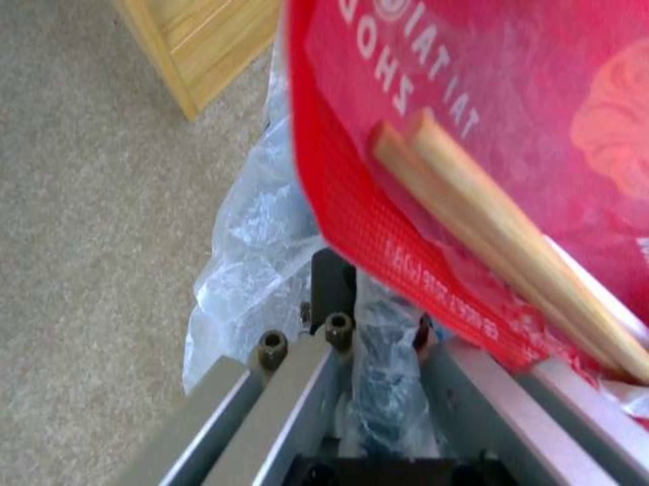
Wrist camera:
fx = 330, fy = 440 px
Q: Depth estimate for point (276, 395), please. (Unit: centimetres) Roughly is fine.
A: About 8cm.
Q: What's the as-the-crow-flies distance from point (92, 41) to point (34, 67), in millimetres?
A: About 86mm.
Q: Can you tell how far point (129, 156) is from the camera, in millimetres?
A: About 445mm.
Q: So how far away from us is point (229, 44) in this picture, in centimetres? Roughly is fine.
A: About 43cm.
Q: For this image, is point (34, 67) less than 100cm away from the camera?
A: Yes.
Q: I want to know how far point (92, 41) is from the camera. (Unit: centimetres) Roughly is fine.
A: About 48cm.
